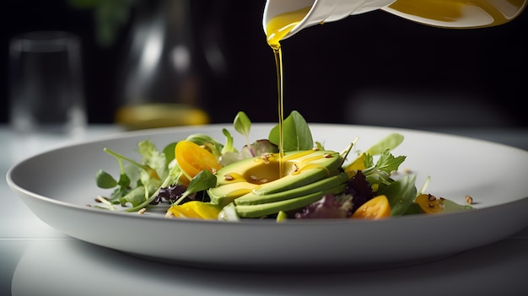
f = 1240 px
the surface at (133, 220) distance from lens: 681 millimetres
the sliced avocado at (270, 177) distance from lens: 814 millimetres
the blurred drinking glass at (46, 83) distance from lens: 1247 millimetres
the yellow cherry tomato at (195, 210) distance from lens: 772 millimetres
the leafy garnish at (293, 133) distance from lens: 894 millimetres
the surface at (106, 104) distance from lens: 1506 millimetres
